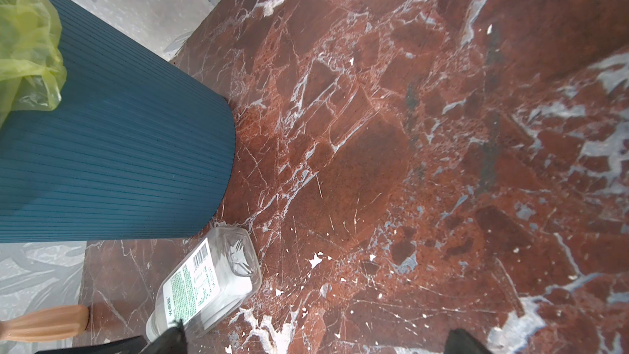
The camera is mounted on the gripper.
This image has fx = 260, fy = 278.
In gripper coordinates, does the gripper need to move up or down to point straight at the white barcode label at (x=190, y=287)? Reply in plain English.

The gripper should go down.

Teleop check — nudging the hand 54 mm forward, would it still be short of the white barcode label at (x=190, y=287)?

Yes

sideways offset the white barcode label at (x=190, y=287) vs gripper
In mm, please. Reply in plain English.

It's 115 mm to the left.

